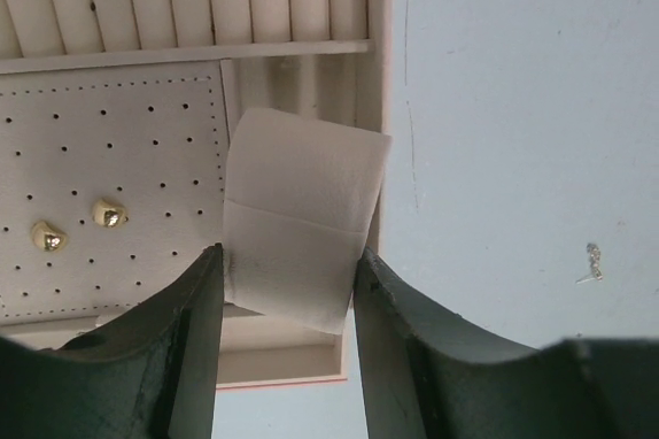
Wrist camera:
check: width of the pale block seen at 297,224 < 0.089 m?
(A) Yes (B) No
(A) Yes

Longest visible extent of the pale block seen at 297,224?
(A) 0.140 m (B) 0.046 m (C) 0.067 m (D) 0.097 m
(C) 0.067 m

How far does the pale block seen at 297,224 sit from the perforated panel seen at 74,154?
(A) 0.142 m (B) 0.087 m
(B) 0.087 m

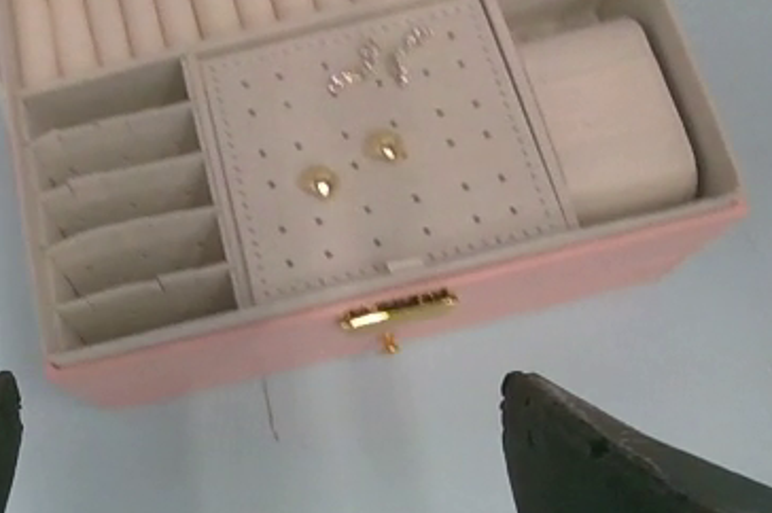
check: width of the cream cushion seen at 609,119 < 0.02 m?
(A) No (B) Yes
(A) No

Longest visible extent of the cream cushion seen at 609,119?
(A) 0.065 m (B) 0.125 m
(A) 0.065 m

How far does the perforated earring panel seen at 429,202 sit from the open pink jewelry box seen at 198,361?
(A) 0.061 m (B) 0.040 m (C) 0.093 m
(C) 0.093 m

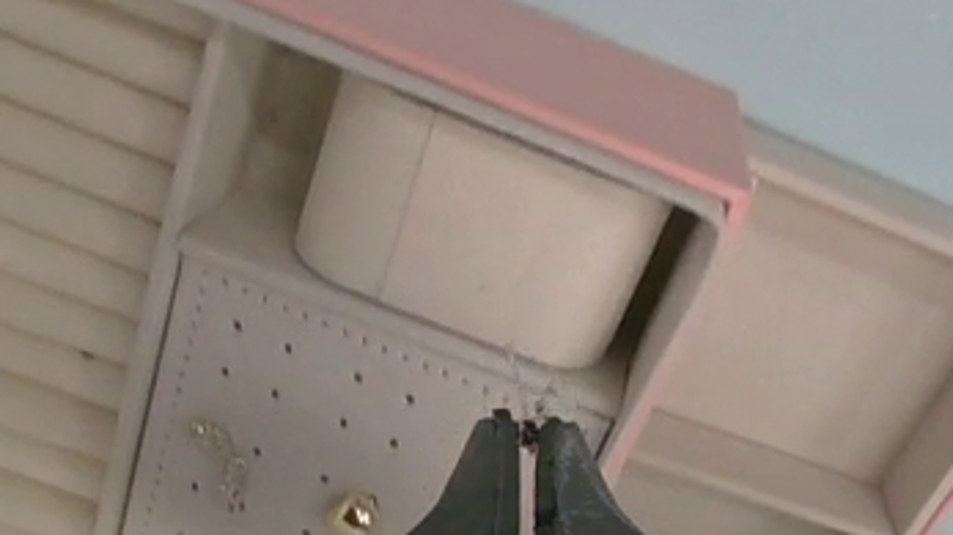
How far does the perforated earring panel seen at 273,396 sit from the gold stud seen at 358,514?
(A) 0.034 m (B) 0.019 m
(A) 0.034 m

